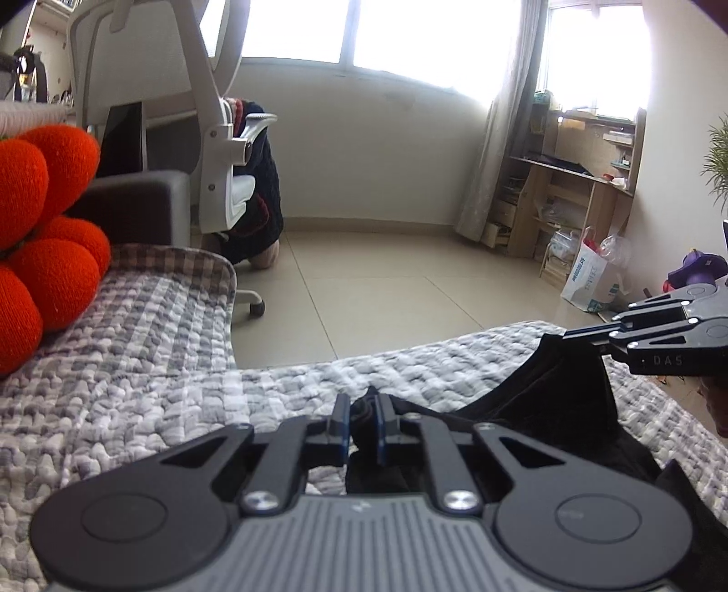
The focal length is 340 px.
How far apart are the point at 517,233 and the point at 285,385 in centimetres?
219.8

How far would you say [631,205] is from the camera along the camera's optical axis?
137.7 centimetres

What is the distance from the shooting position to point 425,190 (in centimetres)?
208.0

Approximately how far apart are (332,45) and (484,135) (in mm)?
1166

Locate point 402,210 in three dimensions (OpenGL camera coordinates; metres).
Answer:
(0.274, 0.714, -2.105)

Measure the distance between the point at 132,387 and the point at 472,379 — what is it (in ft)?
0.96

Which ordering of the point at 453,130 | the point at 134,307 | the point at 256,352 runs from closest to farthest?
the point at 134,307
the point at 256,352
the point at 453,130

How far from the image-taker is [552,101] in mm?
1778

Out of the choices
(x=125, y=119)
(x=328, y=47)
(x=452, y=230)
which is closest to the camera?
(x=125, y=119)

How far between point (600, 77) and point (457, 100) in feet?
3.45

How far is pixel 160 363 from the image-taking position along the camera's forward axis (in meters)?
0.30

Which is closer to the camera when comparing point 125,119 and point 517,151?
point 125,119

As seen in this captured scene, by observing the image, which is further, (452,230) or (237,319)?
(452,230)

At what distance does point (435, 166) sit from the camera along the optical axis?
6.614 feet

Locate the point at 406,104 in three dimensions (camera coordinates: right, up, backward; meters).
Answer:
(0.283, 1.326, -1.772)

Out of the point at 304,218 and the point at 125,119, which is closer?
the point at 125,119

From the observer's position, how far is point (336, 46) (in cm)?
149.1

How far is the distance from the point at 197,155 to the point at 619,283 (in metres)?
1.81

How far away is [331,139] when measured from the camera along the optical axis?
175.8 centimetres

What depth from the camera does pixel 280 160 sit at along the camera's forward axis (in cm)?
173.4

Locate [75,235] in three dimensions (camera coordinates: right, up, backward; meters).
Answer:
(-0.353, 0.108, -0.303)

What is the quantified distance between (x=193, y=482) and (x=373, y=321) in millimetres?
1101

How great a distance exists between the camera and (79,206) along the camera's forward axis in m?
0.37
